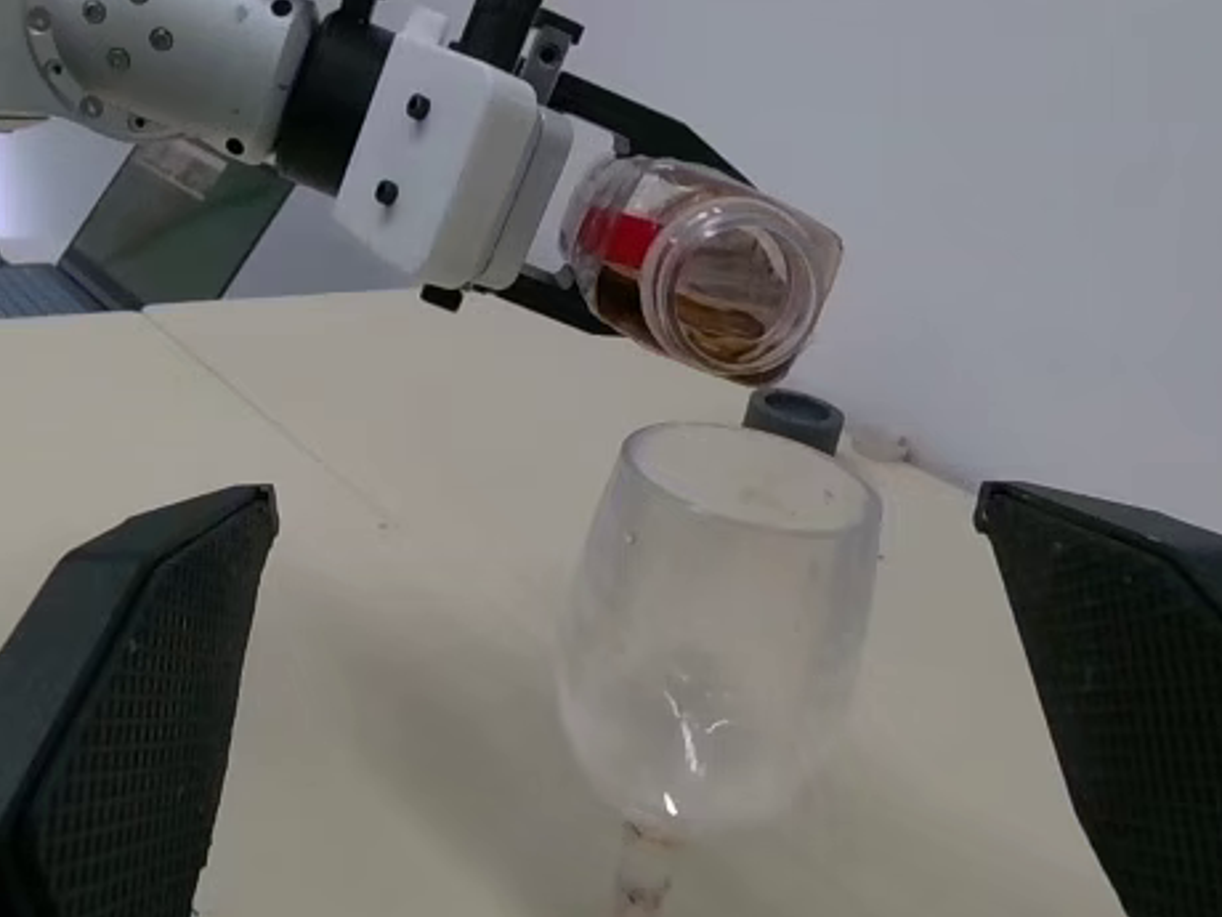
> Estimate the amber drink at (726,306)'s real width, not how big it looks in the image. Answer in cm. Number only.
4.4
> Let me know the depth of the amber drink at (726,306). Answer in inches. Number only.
9.4
